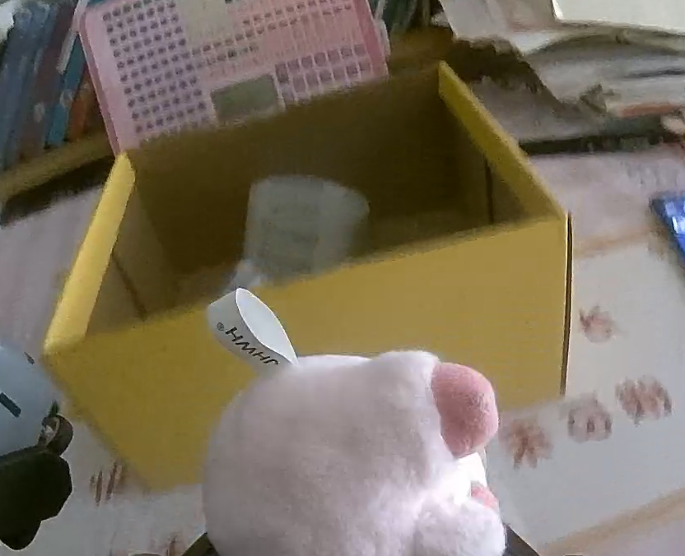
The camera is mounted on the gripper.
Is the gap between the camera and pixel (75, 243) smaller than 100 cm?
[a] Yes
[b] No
a
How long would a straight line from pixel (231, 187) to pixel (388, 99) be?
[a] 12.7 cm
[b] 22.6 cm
a
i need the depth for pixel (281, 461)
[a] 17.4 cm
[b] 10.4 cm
b
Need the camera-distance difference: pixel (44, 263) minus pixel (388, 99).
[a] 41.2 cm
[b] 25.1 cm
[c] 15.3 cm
c
